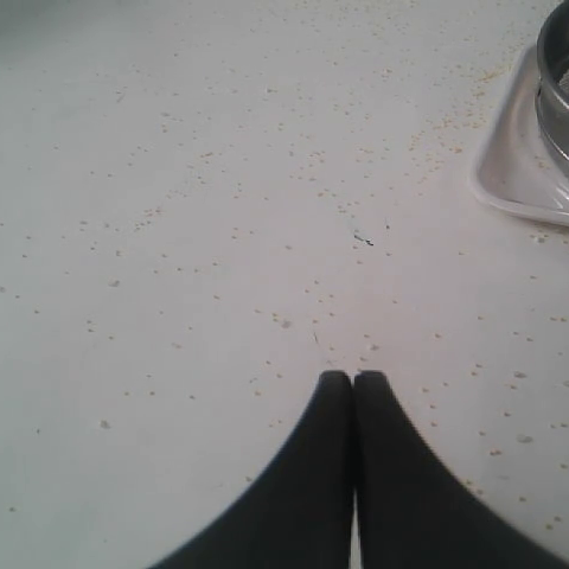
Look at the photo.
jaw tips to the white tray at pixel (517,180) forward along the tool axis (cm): 23.6
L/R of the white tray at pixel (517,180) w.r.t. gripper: right
